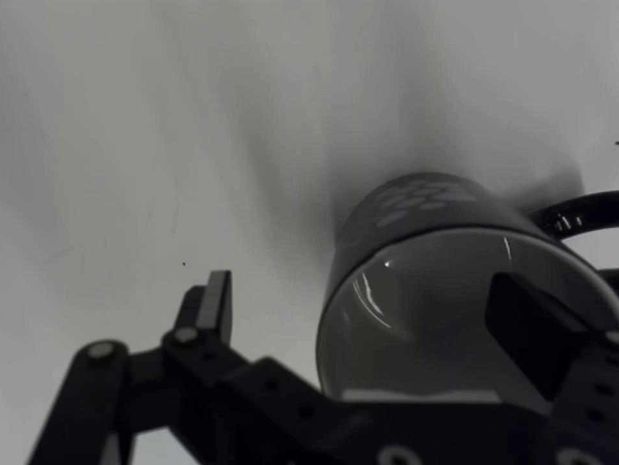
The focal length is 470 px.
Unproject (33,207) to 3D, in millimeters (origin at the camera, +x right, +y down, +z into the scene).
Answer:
(-156, -14, 256)

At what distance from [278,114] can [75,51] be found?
10.9 centimetres

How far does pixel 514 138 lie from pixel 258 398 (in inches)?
6.96

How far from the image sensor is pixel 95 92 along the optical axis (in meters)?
0.23

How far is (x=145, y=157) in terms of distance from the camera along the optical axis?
0.24 m

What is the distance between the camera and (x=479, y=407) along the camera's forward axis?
0.324ft

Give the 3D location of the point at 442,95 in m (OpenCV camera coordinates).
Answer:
(0.058, -0.060, 0.214)

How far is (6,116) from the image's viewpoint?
0.803 feet

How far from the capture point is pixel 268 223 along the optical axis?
0.24 meters

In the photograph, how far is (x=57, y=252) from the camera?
0.26 meters

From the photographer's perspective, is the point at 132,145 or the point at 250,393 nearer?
the point at 250,393

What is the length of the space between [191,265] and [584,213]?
0.611 ft

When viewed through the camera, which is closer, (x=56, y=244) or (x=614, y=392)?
(x=614, y=392)

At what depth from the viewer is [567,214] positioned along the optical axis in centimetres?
21.1

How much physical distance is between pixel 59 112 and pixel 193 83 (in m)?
0.08

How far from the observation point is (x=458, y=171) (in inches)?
8.72

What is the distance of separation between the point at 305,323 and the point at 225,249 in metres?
0.06

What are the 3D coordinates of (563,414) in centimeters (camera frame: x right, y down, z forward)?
(4.5, 3.2, 8.8)

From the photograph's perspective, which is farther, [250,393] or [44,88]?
[44,88]

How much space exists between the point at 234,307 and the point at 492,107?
0.520ft

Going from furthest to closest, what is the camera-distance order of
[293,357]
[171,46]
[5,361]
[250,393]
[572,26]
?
[5,361] → [293,357] → [171,46] → [572,26] → [250,393]

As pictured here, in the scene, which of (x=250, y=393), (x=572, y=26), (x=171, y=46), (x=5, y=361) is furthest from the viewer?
(x=5, y=361)

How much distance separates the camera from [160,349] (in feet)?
0.36
